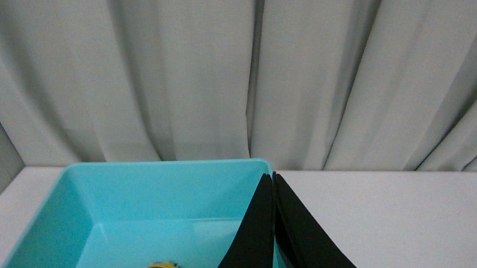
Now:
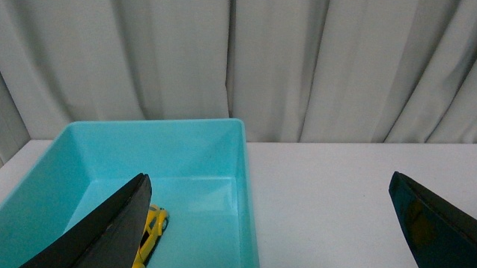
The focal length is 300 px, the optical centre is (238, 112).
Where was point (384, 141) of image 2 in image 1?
[417, 168]
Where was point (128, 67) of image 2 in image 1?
[134, 93]
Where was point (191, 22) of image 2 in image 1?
[209, 46]
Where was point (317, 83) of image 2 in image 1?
[351, 111]
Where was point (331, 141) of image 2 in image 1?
[360, 169]
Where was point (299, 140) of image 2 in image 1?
[323, 167]
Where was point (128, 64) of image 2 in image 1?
[134, 90]
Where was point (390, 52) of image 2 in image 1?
[440, 79]
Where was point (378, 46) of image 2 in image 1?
[427, 72]
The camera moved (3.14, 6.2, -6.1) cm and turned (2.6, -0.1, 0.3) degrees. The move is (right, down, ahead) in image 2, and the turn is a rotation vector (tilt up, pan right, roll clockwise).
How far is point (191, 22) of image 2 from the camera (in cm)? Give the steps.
Same point in image 1: (209, 46)
Lens distortion: small
With the camera's turn undone = (209, 46) rotated by (-2.6, 0.1, -0.3) degrees = (209, 60)
Shift in y = 60 − 22 = 38 px
Pixels from centre = 60 − 112 = -52 px
Depth = (focal length × move down − pixels from centre × move ahead) ÷ shift = (300 × 6.2 − (-52) × (-6.1)) ÷ 38 = (1860 − 317.2) ÷ 38 = 1542.8 ÷ 38 = 40.6 cm
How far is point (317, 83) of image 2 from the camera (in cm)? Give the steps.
Same point in image 1: (351, 111)
Lens distortion: small
With the camera's turn undone = (351, 111) rotated by (-2.6, 0.1, -0.3) degrees = (352, 124)
Shift in y = 124 − 83 = 41 px
Pixels from centre = 124 − 112 = 12 px
Depth = (focal length × move down − pixels from centre × move ahead) ÷ shift = (300 × 6.2 − 12 × (-6.1)) ÷ 41 = (1860 − (-73.2)) ÷ 41 = 1933.2 ÷ 41 = 47.2 cm
